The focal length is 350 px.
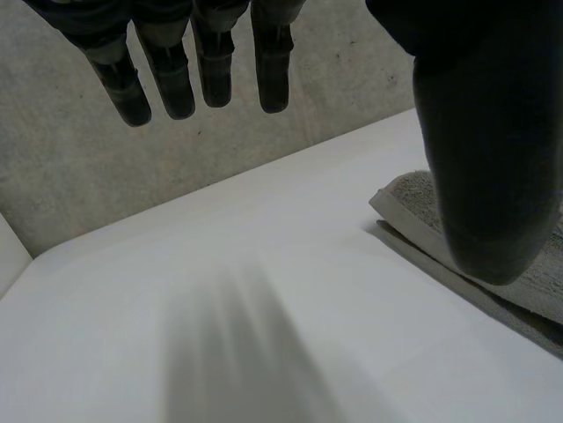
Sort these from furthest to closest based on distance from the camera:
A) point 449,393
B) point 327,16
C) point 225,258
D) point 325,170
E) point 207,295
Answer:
point 327,16 → point 325,170 → point 225,258 → point 207,295 → point 449,393

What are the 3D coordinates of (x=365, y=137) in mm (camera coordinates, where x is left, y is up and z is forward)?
(-160, 149, 664)

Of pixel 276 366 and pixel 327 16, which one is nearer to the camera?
pixel 276 366

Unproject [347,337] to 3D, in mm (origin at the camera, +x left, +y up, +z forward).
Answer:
(-44, -82, 230)

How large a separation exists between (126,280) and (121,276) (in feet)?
0.06

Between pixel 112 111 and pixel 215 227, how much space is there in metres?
0.30

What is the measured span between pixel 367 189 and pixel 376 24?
16.87 inches

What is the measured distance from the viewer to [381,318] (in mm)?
237

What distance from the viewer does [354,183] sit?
18.65 inches

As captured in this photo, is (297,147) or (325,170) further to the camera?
(297,147)

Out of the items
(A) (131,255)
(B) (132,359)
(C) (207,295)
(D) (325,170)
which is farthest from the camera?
(D) (325,170)

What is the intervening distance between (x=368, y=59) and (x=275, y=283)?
571 millimetres

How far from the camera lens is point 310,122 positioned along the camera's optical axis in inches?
27.76

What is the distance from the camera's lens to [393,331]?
0.731ft

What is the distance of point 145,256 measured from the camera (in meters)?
0.46

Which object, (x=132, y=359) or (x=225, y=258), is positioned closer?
(x=132, y=359)

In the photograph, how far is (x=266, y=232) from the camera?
416 millimetres

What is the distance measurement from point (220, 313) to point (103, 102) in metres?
0.47

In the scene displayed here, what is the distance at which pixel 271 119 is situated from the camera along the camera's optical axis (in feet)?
2.22

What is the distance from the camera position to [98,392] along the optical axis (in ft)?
0.82

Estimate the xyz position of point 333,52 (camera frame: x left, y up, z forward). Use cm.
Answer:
(-10.1, 31.8, 67.4)

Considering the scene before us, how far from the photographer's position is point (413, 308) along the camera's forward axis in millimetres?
236

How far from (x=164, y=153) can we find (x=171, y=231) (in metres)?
0.19
